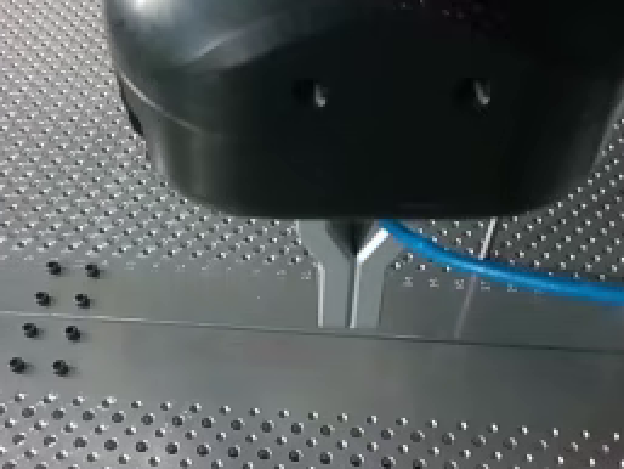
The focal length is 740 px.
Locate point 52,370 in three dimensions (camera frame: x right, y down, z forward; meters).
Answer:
(-0.181, 0.095, 0.507)

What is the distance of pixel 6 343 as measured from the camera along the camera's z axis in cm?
52.2

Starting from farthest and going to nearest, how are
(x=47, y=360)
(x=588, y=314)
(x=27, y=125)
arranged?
(x=27, y=125) → (x=588, y=314) → (x=47, y=360)

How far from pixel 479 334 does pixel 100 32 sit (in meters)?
0.524

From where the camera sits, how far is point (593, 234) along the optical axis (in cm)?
61.9

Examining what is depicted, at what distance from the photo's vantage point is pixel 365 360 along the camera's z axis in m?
0.524

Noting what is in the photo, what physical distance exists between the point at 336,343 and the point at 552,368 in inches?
6.07

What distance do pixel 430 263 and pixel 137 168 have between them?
0.891 feet

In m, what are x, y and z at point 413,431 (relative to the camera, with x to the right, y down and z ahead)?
(0.068, 0.131, 0.487)

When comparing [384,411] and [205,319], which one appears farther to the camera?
[205,319]

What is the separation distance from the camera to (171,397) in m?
0.497

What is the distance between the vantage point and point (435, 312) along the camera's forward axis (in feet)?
1.828

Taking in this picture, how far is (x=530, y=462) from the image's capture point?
1.555 feet

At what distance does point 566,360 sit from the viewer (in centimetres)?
53.1

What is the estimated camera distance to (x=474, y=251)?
1.965ft

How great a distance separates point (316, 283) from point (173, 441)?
0.167 meters

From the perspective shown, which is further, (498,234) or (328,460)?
(498,234)
